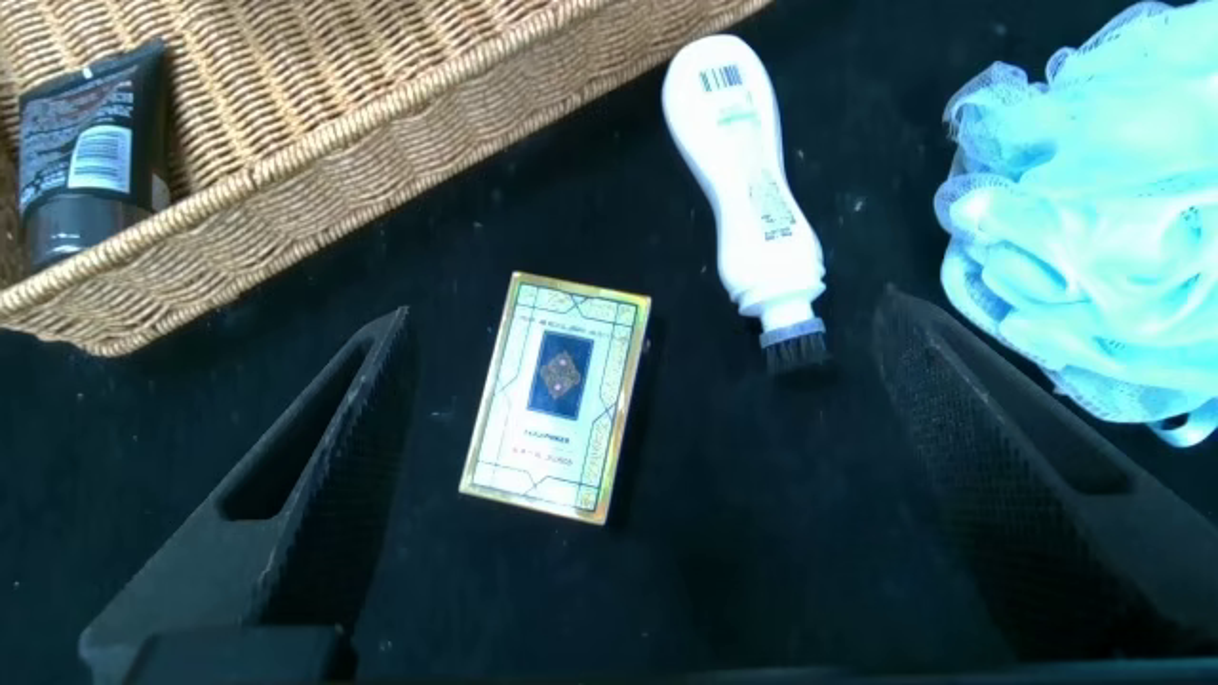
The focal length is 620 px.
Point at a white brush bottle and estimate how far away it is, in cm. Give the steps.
Location: (720, 105)
Edges: (700, 41), (798, 367)
Span in pixels = √((798 - 700)² + (367 - 41)²) = 340 px
True span ≈ 14.7 cm
Depth = focal length × true span / span in pixels = 620 × 14.7 / 340 = 26.8 cm
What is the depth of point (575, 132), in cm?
30.0
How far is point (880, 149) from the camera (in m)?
0.289
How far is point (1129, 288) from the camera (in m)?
0.195
